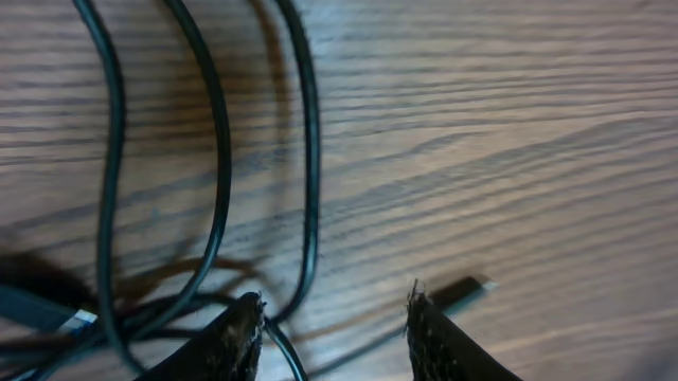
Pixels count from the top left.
Operator: distance camera the surface at 17,116
Robot: 10.3 cm
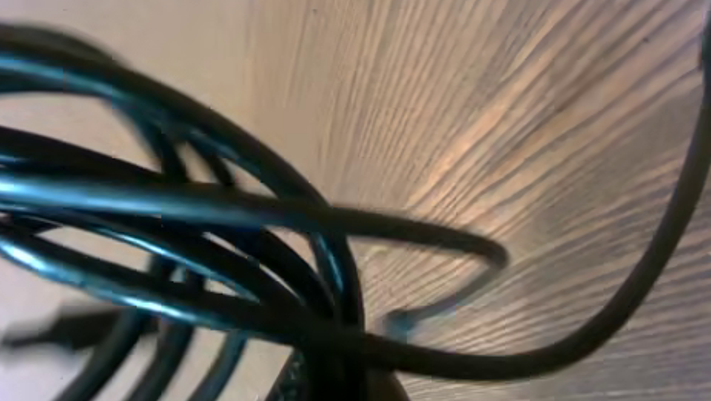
Operator: distance camera the surface at 396,76
Robot: 30.4 cm
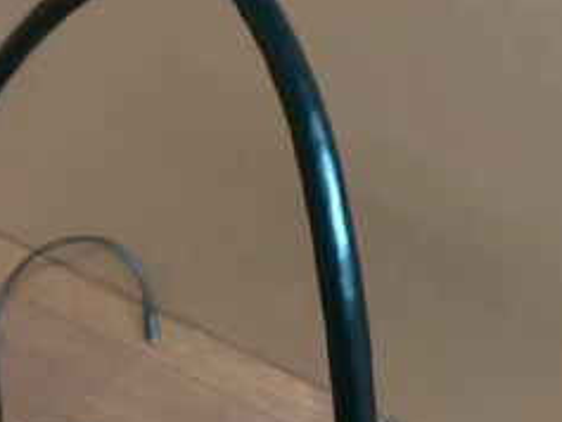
Operator: distance camera the surface at 174,88
Robot: 58.7 cm
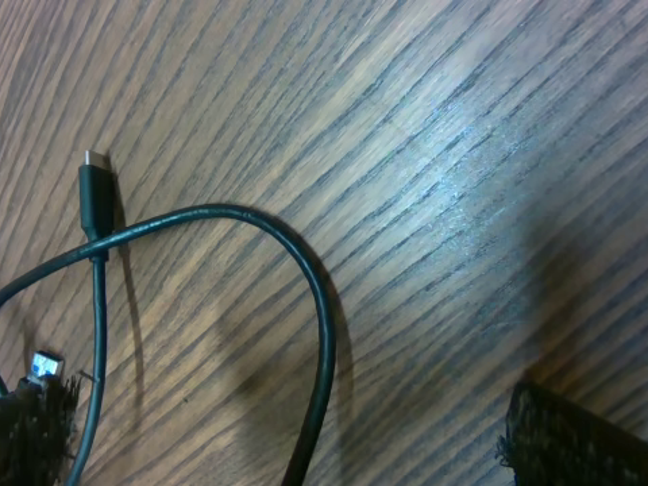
Operator: distance camera the black plug at 92,191
Robot: 15.3 cm
